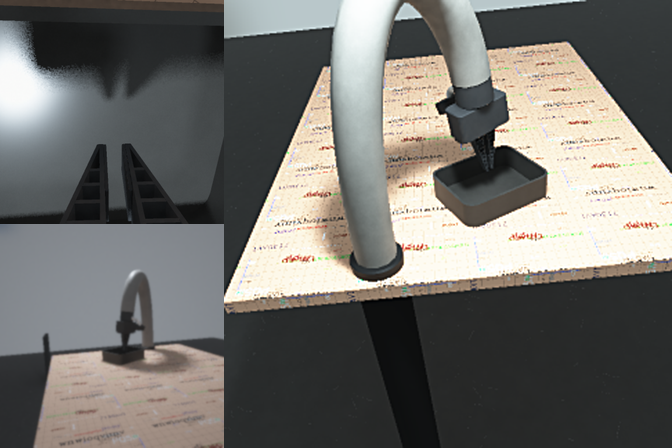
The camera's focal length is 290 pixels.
### which is nearer, the surface at (193,200) or the surface at (148,98)
the surface at (148,98)

### which is nearer, the surface at (146,149) or the surface at (4,28)
the surface at (4,28)

### How far is the tray at (103,95) from where the picture was taken (m)?
0.161 metres

